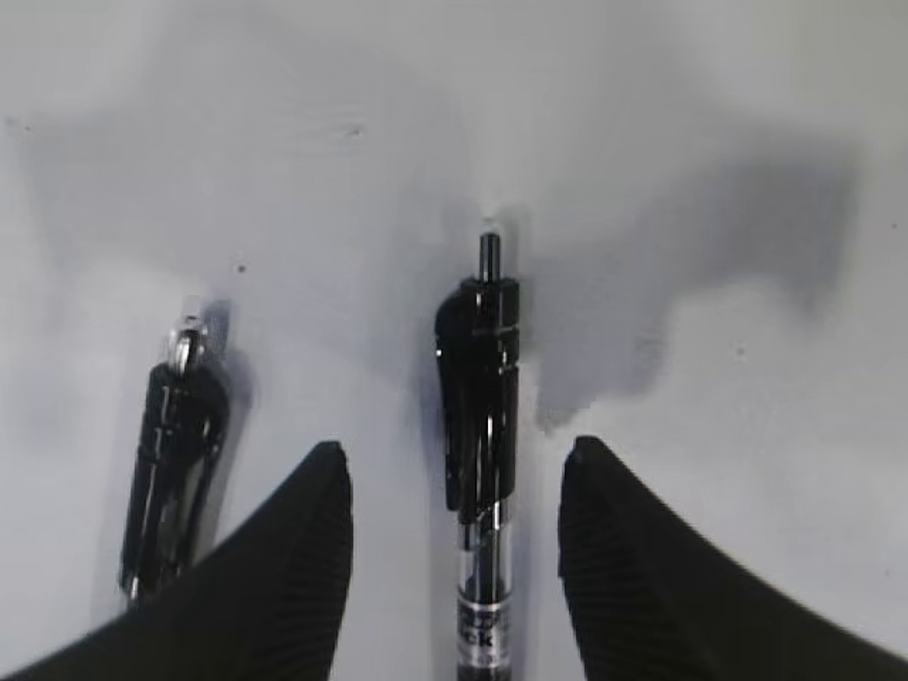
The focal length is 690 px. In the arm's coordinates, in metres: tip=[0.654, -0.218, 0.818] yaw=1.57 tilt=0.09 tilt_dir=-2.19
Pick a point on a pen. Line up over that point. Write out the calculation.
Pen: pixel (477, 336)
Going straight down, the gripper lands at: (454, 419)
Error right in the image ≈ 0.004 m
Error up in the image ≈ 0.017 m
Image right, in the arm's axes = (cos(yaw), sin(yaw)) = (cos(1.57), sin(1.57)) = (0.001, 1.000)
Image up, in the arm's axes = (-sin(yaw), cos(yaw)) = (-1.000, 0.001)
Move = error right · image right + error up · image up = 0.004 · (0.001, 1.000) + 0.017 · (-1.000, 0.001) = (-0.017, 0.004) m
Goal = tip + move = (0.654, -0.218) + (-0.017, 0.004) = (0.637, -0.214) m
Distance to move = √((-0.017)² + 0.004²) = 0.017 m
Lined up already (within 0.02 m)? 0.017 < 0.02, so yes
